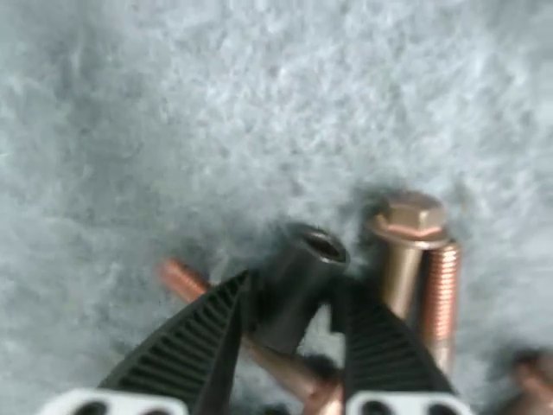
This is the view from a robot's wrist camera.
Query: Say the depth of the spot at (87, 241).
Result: 10.7 cm
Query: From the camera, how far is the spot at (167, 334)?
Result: 9.3 cm
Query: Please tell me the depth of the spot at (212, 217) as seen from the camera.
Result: 9.9 cm
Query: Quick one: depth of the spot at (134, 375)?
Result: 8.3 cm
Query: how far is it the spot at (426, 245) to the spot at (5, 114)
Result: 10.9 cm
